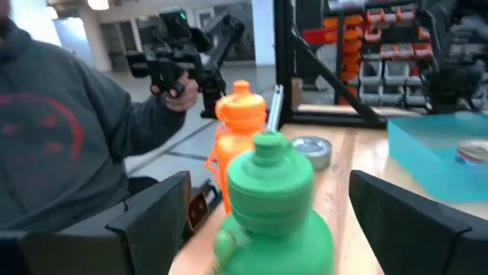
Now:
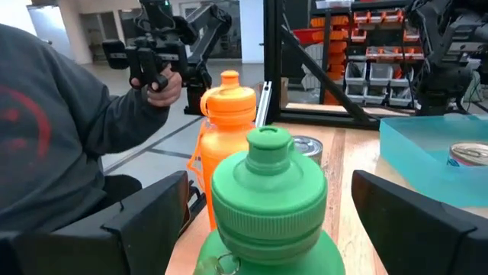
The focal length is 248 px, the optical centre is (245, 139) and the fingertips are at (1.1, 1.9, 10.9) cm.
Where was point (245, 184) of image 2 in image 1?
[251, 174]
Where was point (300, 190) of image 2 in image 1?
[293, 178]
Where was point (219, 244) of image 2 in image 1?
[234, 222]
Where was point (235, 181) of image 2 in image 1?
[244, 172]
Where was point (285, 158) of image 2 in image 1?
[282, 154]
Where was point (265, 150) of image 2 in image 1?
[265, 149]
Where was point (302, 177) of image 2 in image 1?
[295, 169]
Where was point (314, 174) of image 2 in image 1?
[305, 167]
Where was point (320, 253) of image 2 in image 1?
[313, 230]
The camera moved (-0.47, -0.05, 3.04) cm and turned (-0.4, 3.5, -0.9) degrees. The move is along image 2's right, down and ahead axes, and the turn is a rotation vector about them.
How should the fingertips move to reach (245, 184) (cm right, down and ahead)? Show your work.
In image 1: (251, 174)
Lens distortion: small
Without the rotation = (251, 174) rotated by (0.4, -3.5, 0.9) degrees = (235, 172)
Parallax in y = 172 - 184 = -12 px
Pixels from centre = 172 - 139 = 33 px
Depth = (focal length * move down - pixels from centre * move ahead) / parallax = (248 * (-0.05) - 33 * 3.04) / (-12) = (-12.4 - 100.32) / (-12) = -112.72 / (-12) = 9.4 cm
Right of the camera = (x - centre x) * depth / focal length = (245 - 245) * 9.4 / 248 = 0.0 cm
Down from the camera = (y - centre y) * depth / focal length = (184 - 139) * 9.4 / 248 = 1.7 cm
Offset = (right, down, depth) - fingertips = (0.0, 1.7, 9.4) - (1.1, 1.9, 10.9) = (-1.1, -0.2, -1.5) cm
Between the fingers? yes
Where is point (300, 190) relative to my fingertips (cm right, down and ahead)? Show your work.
In image 1: (293, 178)
Lens distortion: small
Without the rotation = (293, 178) rotated by (0.4, -3.5, 0.9) degrees = (277, 176)
Parallax in x = 277 - 300 = -23 px
Pixels from centre = 277 - 245 = 32 px
Depth = (focal length * move right - pixels from centre * move ahead) / parallax = (248 * (-0.47) - 32 * 3.04) / (-23) = (-116.56 - 97.28) / (-23) = -213.84 / (-23) = 9.3 cm
Right of the camera = (x - centre x) * depth / focal length = (300 - 245) * 9.3 / 248 = 2.1 cm
Down from the camera = (y - centre y) * depth / focal length = (190 - 139) * 9.3 / 248 = 1.9 cm
Offset = (right, down, depth) - fingertips = (2.1, 1.9, 9.3) - (1.1, 1.9, 10.9) = (1.0, 0.0, -1.6) cm
Between the fingers? yes
